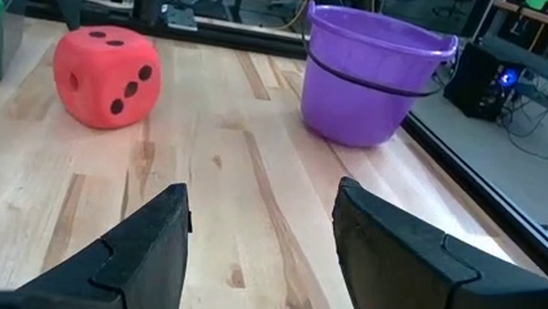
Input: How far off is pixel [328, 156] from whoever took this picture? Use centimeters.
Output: 47.5 centimeters
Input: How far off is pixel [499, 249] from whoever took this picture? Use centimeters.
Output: 40.5 centimeters
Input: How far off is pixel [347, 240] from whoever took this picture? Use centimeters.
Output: 9.7 centimeters
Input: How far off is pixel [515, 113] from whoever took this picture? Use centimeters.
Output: 344.9 centimeters
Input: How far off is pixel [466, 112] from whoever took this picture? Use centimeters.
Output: 336.4 centimeters
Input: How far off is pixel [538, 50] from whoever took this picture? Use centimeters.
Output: 344.2 centimeters
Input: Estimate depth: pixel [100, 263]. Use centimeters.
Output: 6.3 centimeters
